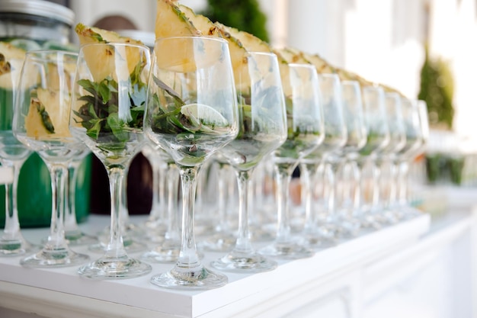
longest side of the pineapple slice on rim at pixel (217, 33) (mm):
94
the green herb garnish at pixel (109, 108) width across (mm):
64
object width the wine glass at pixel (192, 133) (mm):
76
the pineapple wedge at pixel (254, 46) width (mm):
47
